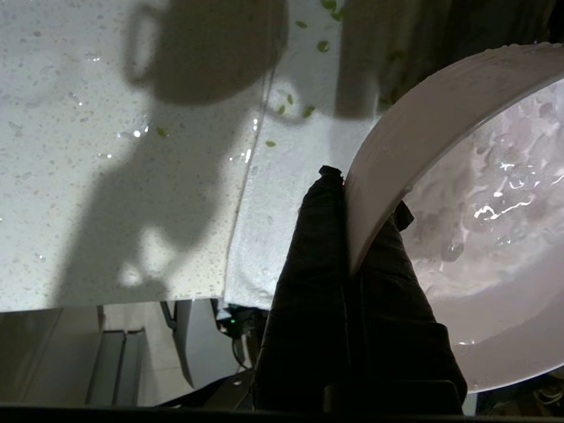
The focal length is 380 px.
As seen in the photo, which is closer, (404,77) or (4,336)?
(404,77)

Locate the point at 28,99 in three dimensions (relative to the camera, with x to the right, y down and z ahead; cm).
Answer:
(-17.6, -7.8, 28.0)

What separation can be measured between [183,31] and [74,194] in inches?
5.95

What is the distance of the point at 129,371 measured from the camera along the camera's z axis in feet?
3.76

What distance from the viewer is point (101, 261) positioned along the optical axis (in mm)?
338

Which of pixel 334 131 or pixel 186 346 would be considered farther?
pixel 186 346

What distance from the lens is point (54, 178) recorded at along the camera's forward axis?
303 millimetres

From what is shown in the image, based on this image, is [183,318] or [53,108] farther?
[183,318]

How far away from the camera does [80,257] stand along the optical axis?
332 mm

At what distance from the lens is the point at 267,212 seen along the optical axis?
1.185ft

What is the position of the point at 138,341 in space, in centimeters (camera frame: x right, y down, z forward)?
(-46.0, 42.3, 126.9)

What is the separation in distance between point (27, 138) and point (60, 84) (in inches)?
1.83

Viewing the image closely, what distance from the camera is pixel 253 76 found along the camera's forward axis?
31.4 cm

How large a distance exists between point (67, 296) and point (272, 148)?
0.718 feet

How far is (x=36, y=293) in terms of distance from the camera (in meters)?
0.33

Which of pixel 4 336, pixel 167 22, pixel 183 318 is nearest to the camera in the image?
pixel 167 22

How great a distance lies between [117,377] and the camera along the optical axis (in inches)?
43.89

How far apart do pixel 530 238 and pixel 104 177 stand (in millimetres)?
295

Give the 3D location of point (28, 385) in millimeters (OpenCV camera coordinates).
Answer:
(-414, 286, 652)

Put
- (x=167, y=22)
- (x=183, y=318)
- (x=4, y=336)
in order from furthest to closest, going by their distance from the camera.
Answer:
(x=183, y=318) → (x=4, y=336) → (x=167, y=22)

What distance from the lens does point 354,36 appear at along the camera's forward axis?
32.0 cm

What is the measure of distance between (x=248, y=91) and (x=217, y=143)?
0.162 feet

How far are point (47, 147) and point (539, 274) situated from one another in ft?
1.07
